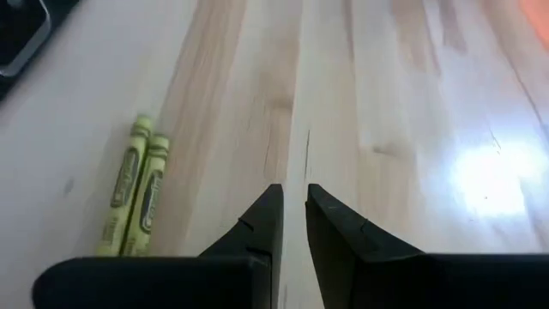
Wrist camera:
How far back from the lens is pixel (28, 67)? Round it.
About 0.14 m.

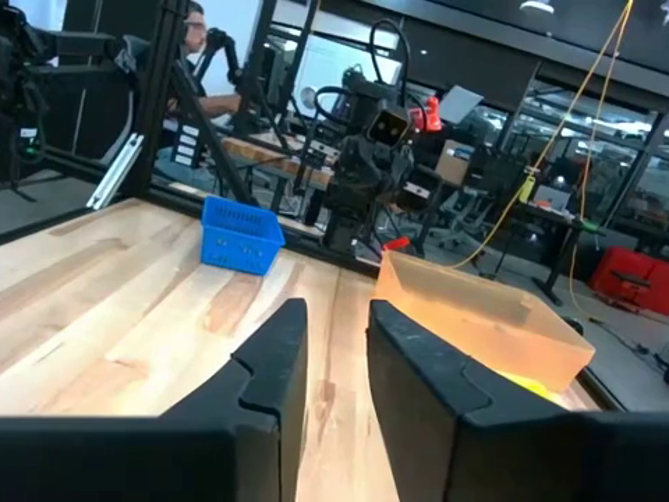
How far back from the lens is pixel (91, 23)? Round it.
About 2.82 m.

